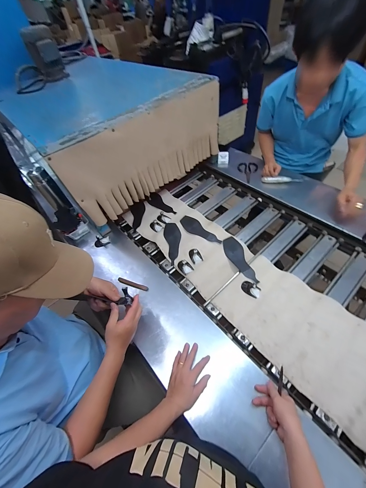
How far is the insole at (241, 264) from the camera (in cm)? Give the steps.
Endpoints: (231, 236), (255, 283)
True size ≈ 21.6 cm
Apparent size = √((255 - 231)² + (283 - 236)²) = 53 px
Focal length ≈ 200 px
Distance = focal length × true size / apparent size = 200 × 21.6 / 53 = 81.5 cm
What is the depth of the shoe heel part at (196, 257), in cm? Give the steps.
Endpoints: (191, 249), (199, 263)
True size ≈ 6.8 cm
Apparent size = √((199 - 191)² + (263 - 249)²) = 16 px
Distance = focal length × true size / apparent size = 200 × 6.8 / 16 = 85.0 cm
